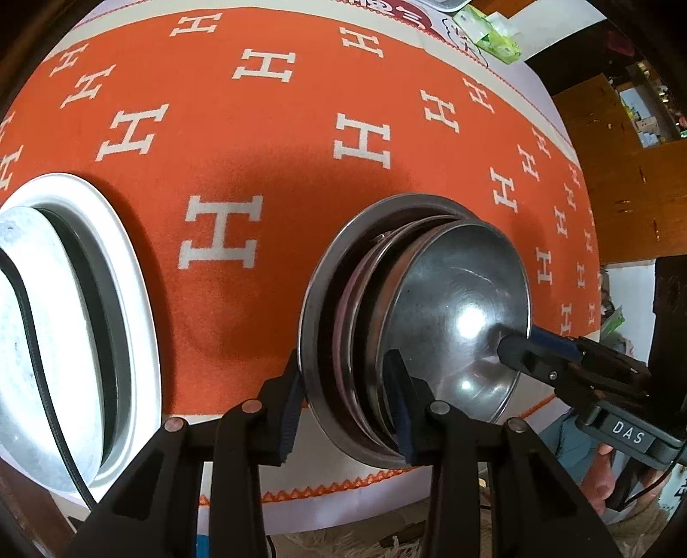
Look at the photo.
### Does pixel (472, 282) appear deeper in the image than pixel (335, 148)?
no

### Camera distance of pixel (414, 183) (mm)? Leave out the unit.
189

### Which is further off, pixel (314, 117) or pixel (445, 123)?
pixel (445, 123)

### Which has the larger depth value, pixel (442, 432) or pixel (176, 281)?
pixel (176, 281)

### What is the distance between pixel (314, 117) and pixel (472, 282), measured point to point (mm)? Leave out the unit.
155

